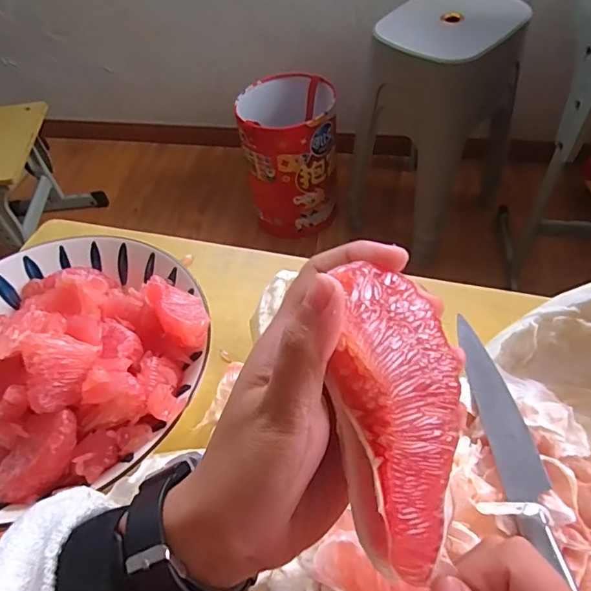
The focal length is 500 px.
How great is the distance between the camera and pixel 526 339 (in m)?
0.308

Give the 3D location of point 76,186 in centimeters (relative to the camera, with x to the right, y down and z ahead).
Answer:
(-71.8, -35.8, 163.3)

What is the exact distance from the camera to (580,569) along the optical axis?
0.839ft

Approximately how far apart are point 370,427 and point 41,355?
19.3cm

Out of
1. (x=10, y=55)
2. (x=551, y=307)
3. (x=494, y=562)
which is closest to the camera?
(x=494, y=562)

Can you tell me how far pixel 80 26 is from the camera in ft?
4.980

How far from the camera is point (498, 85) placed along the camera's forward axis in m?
1.097

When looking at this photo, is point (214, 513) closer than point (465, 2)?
Yes

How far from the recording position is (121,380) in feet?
0.900

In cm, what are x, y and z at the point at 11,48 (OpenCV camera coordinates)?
(-89.9, -78.2, 157.3)

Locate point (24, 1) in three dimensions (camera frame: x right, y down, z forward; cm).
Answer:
(-79.2, -85.8, 145.2)

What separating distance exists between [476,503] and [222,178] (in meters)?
1.568

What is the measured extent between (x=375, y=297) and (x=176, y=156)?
5.504 ft

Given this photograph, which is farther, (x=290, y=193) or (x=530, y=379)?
(x=290, y=193)

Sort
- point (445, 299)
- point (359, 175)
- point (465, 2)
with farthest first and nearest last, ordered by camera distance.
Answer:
point (359, 175) → point (465, 2) → point (445, 299)

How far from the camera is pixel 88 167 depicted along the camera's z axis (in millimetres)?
1695

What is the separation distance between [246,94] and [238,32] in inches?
14.89

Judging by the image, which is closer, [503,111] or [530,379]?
[530,379]

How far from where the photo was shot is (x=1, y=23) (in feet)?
4.973

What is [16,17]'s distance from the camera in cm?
149.9

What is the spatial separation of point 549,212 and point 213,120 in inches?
43.96

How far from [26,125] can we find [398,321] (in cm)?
136.5

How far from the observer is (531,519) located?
26.1 centimetres
